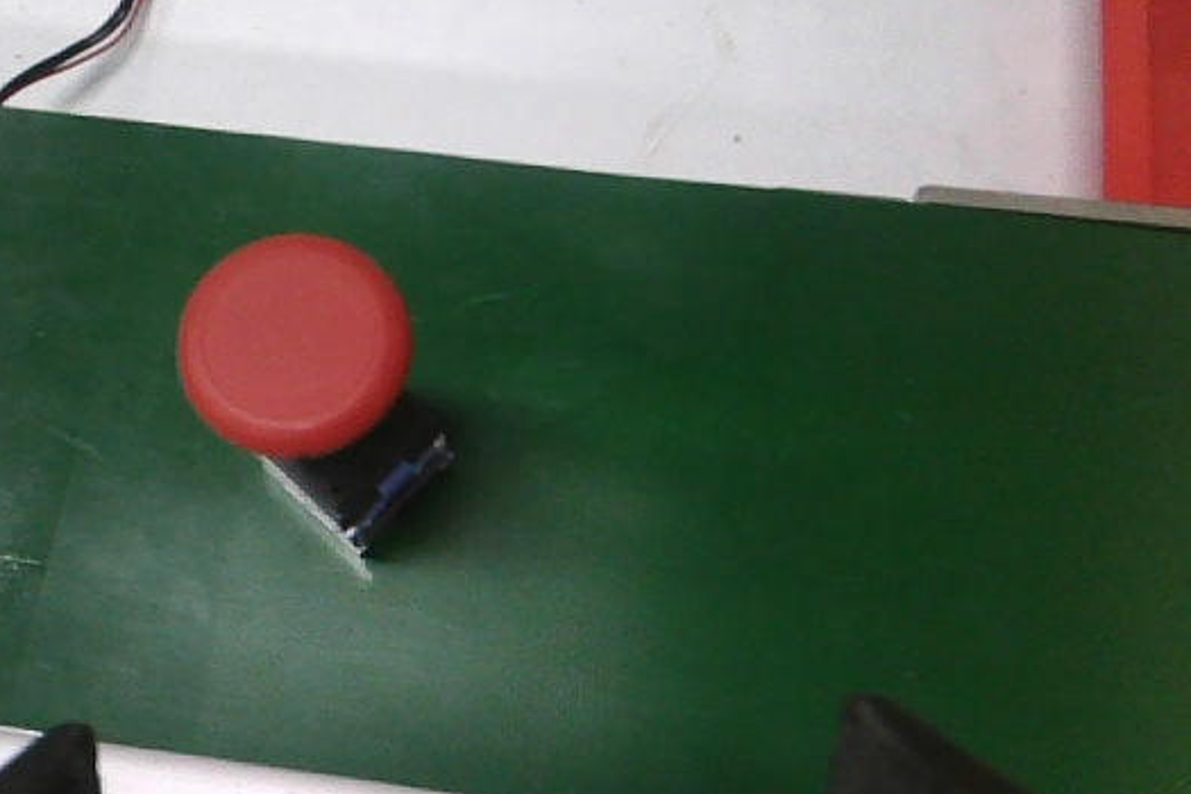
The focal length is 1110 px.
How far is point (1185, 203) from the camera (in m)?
0.331
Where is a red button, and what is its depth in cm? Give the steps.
Location: (296, 343)
Edge pixels: (180, 345), (411, 345)
Apparent size = 411 - 180 = 231 px
Physical size ≈ 3.7 cm
Depth = focal length * physical size / apparent size = 1110 * 3.7 / 231 = 17.8 cm
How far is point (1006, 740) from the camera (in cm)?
23.2
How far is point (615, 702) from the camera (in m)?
0.236
